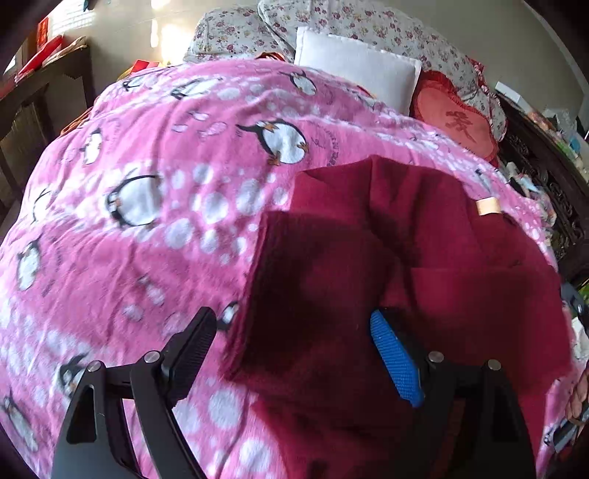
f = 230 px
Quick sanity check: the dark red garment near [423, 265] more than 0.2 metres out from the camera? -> No.
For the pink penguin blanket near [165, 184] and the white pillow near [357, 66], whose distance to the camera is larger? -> white pillow
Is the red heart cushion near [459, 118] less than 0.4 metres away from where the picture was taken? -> No.
